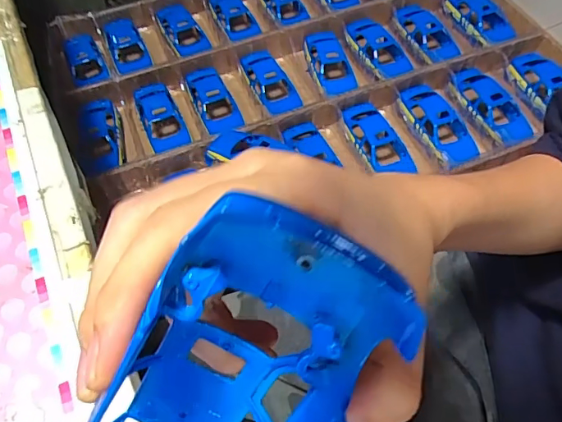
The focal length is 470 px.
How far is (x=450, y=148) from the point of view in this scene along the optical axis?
0.545m

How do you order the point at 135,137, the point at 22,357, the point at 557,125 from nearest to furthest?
the point at 22,357, the point at 557,125, the point at 135,137

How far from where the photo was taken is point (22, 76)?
334mm

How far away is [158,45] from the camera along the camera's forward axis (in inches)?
27.27

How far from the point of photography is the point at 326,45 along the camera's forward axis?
0.648 m

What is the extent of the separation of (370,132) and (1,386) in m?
0.445

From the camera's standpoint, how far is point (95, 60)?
0.642 m

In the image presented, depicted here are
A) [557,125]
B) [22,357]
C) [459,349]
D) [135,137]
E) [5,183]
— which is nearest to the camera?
[22,357]

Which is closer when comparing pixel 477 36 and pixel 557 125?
pixel 557 125

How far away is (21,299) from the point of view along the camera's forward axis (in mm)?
242

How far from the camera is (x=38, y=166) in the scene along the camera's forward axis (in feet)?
0.953

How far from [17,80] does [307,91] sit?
39.0cm

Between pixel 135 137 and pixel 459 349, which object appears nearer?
pixel 459 349

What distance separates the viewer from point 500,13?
668mm

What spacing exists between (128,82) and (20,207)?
37.6 centimetres

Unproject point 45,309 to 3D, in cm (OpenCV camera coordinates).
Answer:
(-12.1, 5.0, 23.9)

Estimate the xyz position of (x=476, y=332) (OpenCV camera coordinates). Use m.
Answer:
(0.163, 0.102, 0.389)

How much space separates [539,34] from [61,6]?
27.88 inches

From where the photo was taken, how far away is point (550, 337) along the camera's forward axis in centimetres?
36.4

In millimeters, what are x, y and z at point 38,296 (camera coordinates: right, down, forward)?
(-126, 45, 243)

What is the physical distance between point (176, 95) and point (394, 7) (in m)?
0.338

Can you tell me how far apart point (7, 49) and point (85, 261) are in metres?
0.196

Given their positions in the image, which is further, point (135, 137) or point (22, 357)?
point (135, 137)
